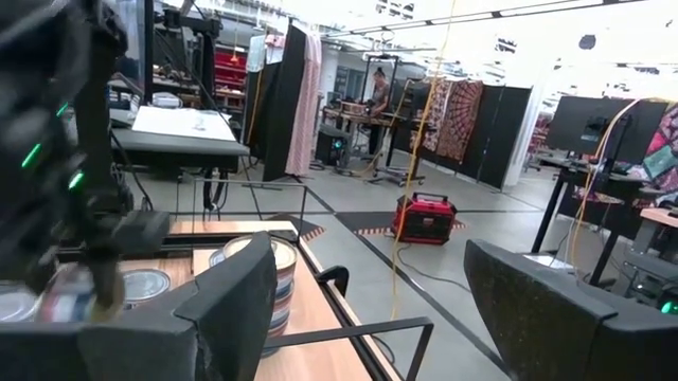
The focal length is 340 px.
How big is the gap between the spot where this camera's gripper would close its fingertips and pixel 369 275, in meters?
2.357

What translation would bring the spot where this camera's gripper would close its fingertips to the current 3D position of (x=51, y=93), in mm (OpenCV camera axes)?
(-227, -91, 142)

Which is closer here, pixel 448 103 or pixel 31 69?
pixel 31 69

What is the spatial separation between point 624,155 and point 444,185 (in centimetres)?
298.2

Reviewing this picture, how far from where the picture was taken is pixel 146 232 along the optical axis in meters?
0.335

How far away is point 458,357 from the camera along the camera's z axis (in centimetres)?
178.2

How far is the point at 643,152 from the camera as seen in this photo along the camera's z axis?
2.243 metres

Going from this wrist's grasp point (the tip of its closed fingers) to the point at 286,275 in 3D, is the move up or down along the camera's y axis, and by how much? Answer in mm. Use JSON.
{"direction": "down", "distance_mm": 75}

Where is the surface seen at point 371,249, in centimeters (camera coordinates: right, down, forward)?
(22.2, 47.2, 280.6)

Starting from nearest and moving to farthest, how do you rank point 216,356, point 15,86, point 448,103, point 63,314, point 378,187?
point 216,356 → point 15,86 → point 63,314 → point 378,187 → point 448,103

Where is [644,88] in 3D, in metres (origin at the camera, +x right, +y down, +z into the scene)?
(3.840, -1.317, 4.342)

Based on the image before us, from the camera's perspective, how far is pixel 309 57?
3679 mm

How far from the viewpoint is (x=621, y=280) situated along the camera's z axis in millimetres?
2366

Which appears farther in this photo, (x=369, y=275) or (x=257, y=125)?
(x=257, y=125)

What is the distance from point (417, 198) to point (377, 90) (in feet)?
8.332

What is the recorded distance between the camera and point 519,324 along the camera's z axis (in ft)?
0.263

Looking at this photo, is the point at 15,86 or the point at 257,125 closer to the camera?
the point at 15,86

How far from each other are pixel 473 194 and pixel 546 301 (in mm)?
5310

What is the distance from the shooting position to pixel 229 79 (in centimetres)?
484.0

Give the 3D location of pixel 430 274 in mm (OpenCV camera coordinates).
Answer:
(648, 624, 2570)

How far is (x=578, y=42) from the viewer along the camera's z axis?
189.38 inches

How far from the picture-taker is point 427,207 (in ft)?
9.824

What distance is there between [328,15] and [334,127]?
1704mm

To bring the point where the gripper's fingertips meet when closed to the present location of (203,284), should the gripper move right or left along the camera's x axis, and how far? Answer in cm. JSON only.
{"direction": "left", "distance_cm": 4.0}

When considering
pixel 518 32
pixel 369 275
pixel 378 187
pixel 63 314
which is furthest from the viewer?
pixel 518 32

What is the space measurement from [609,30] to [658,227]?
371.7 cm

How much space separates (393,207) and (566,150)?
180.4cm
